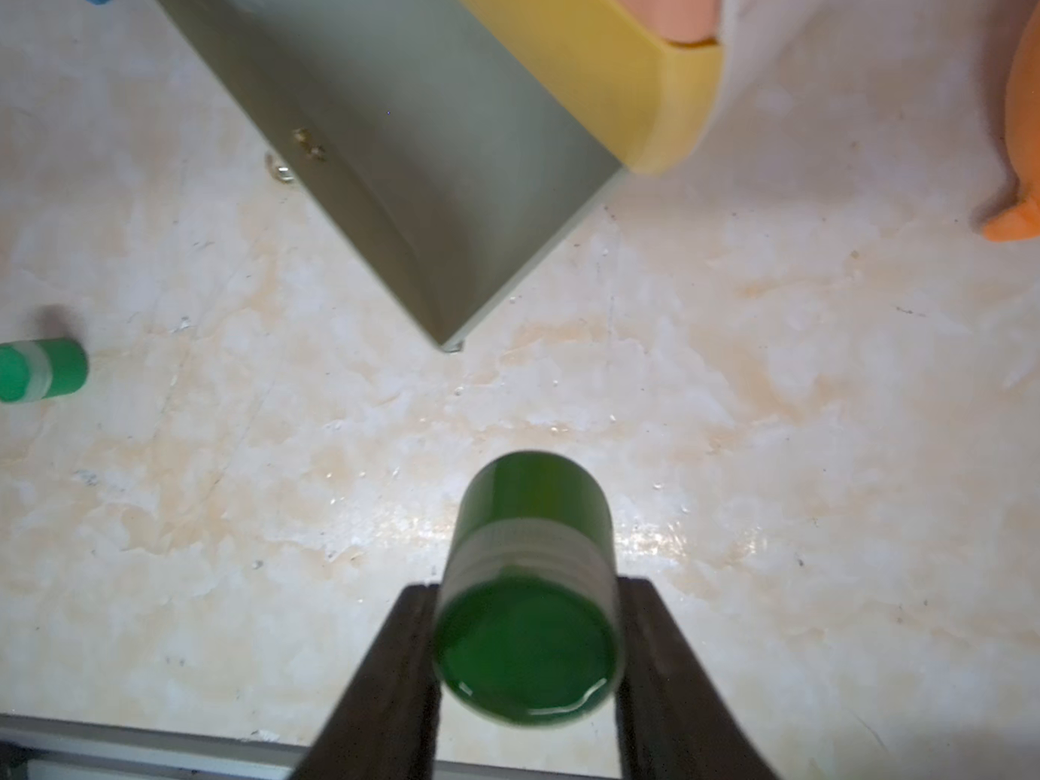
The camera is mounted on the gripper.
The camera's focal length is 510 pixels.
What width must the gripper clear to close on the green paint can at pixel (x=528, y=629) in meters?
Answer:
0.029 meters.
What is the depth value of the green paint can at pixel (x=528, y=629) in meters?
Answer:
0.078 meters.
